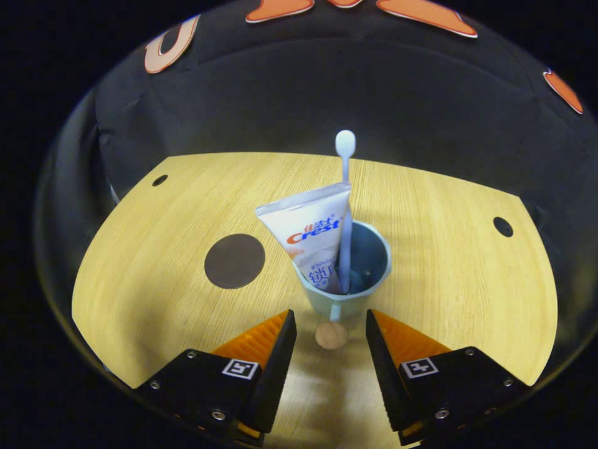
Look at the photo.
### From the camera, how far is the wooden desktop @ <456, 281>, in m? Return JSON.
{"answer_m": 0.196}

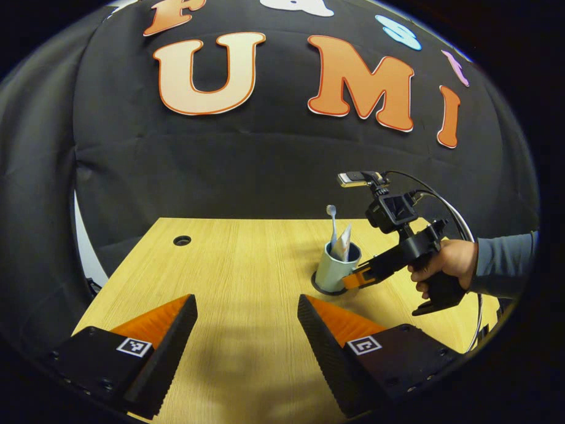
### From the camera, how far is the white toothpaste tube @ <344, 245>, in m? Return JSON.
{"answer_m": 0.355}

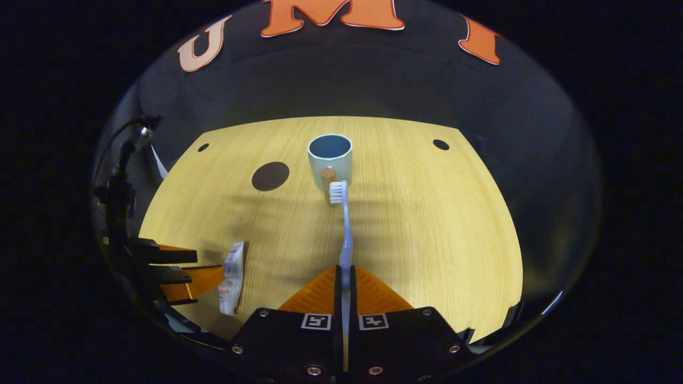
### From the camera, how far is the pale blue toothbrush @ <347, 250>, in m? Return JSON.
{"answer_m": 0.150}

